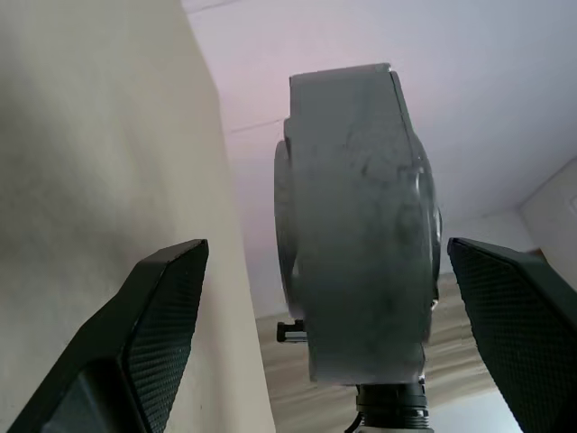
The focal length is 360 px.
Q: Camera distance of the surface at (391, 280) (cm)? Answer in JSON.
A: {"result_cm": 7.8}
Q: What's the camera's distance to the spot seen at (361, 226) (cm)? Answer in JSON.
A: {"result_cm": 8.0}
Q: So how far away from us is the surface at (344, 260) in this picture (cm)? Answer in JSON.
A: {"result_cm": 7.8}
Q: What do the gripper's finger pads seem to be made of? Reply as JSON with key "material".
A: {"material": "rubber"}
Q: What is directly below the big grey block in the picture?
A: A black, ringed cylindrical part is directly below the grey block.
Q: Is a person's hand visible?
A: No, no hand is visible.
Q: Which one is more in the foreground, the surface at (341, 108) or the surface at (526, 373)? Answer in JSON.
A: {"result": "surface at (526, 373)"}
